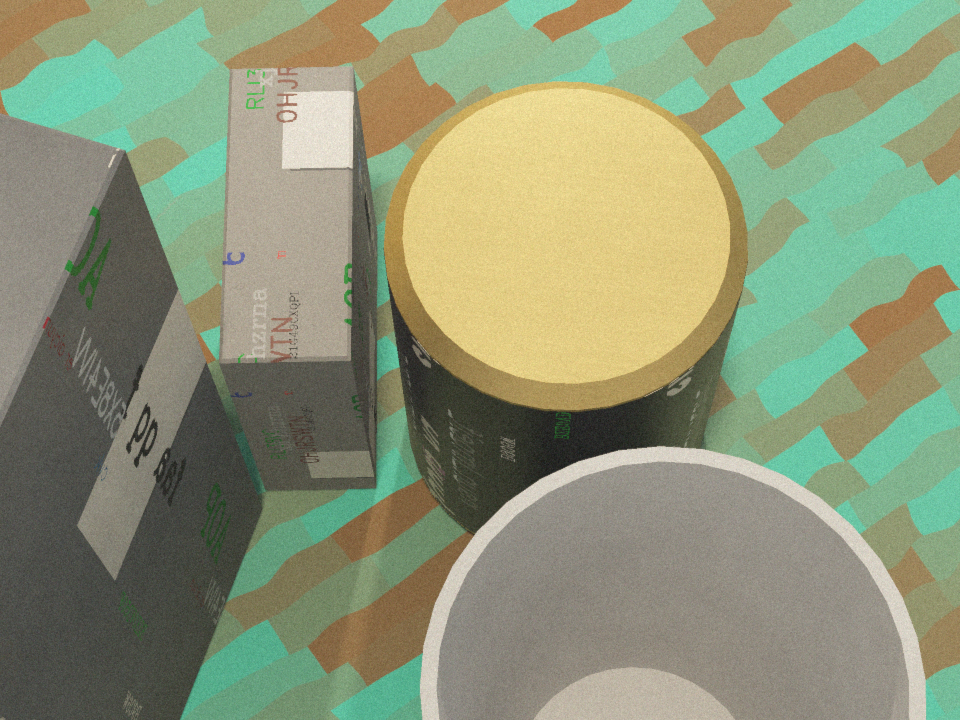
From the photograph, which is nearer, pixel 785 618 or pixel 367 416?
pixel 785 618

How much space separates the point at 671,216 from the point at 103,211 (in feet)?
0.422

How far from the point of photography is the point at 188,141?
526mm

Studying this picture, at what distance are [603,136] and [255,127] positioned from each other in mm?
80

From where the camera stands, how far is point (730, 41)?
535 mm

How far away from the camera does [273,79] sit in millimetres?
434

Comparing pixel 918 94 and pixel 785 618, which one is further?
pixel 918 94

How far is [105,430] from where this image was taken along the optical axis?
0.345m

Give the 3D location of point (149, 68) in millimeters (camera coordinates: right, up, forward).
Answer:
(-91, 80, 535)

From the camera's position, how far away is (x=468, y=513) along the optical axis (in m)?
0.466

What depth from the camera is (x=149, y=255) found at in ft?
1.115

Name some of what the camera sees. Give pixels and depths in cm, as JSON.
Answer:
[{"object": "can", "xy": [558, 287], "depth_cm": 38.8}]

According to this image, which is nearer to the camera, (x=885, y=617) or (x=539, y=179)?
(x=885, y=617)

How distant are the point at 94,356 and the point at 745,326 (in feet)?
0.724

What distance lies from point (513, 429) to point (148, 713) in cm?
11.0

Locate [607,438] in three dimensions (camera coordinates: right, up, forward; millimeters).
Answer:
(26, -16, 400)

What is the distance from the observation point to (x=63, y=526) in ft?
1.109

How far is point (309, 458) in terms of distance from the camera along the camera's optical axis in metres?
0.465
